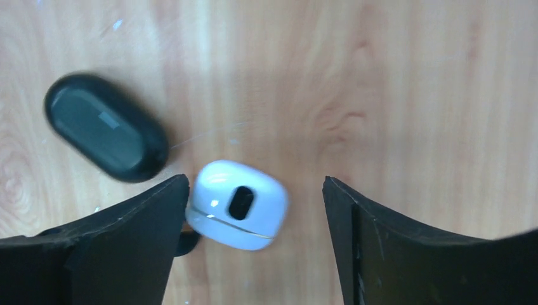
How much is the width of the white charging case? A rough figure will do. Reply in plain English. -> I'd put it at 2 inches.
